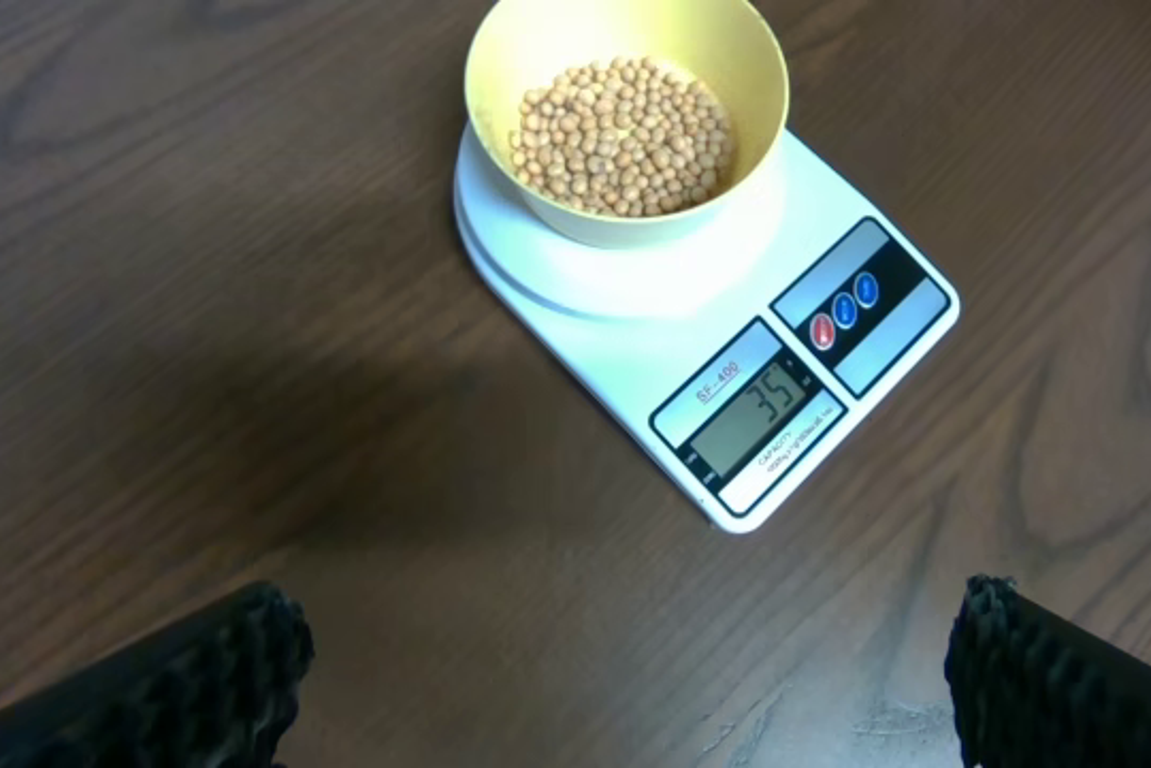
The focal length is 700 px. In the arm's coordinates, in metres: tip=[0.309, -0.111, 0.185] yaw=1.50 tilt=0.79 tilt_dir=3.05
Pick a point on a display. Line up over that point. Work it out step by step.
Display: pixel (764, 404)
Going straight down, the gripper lands at: (615, 627)
Error right in the image: about 0.059 m
Error up in the image: about 0.088 m
Image right, in the arm's axes = (cos(yaw), sin(yaw)) = (cos(1.50), sin(1.50)) = (0.071, 0.997)
Image up, in the arm's axes = (-sin(yaw), cos(yaw)) = (-0.997, 0.071)
Move = error right * image right + error up * image up = 0.059 * (0.071, 0.997) + 0.088 * (-0.997, 0.071) = (-0.084, 0.065) m
Target = tip + move = (0.309, -0.111) + (-0.084, 0.065) = (0.225, -0.046) m
Distance to move = sqrt((-0.084)^2 + 0.065^2) = 0.106 m
Lined up already (within 0.02 m)? 0.106 >= 0.02, so no
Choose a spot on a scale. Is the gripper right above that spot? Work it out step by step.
Scale: pixel (740, 333)
Going straight down, the gripper lands at: (615, 627)
Error right in the image: about 0.050 m
Error up in the image: about 0.118 m
Image right, in the arm's axes = (cos(yaw), sin(yaw)) = (cos(1.50), sin(1.50)) = (0.071, 0.997)
Image up, in the arm's axes = (-sin(yaw), cos(yaw)) = (-0.997, 0.071)
Move = error right * image right + error up * image up = 0.050 * (0.071, 0.997) + 0.118 * (-0.997, 0.071) = (-0.114, 0.058) m
Target = tip + move = (0.309, -0.111) + (-0.114, 0.058) = (0.195, -0.053) m
Distance to move = sqrt((-0.114)^2 + 0.058^2) = 0.128 m
Lined up (within 0.02 m)? 0.128 >= 0.02, so no
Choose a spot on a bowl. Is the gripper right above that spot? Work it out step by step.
Bowl: pixel (540, 35)
Going straight down, the gripper lands at: (615, 627)
Error right in the image: about -0.035 m
Error up in the image: about 0.222 m
Image right, in the arm's axes = (cos(yaw), sin(yaw)) = (cos(1.50), sin(1.50)) = (0.071, 0.997)
Image up, in the arm's axes = (-sin(yaw), cos(yaw)) = (-0.997, 0.071)
Move = error right * image right + error up * image up = -0.035 * (0.071, 0.997) + 0.222 * (-0.997, 0.071) = (-0.224, -0.019) m
Target = tip + move = (0.309, -0.111) + (-0.224, -0.019) = (0.085, -0.130) m
Distance to move = sqrt((-0.224)^2 + (-0.019)^2) = 0.225 m
Lined up (within 0.02 m)? 0.225 >= 0.02, so no
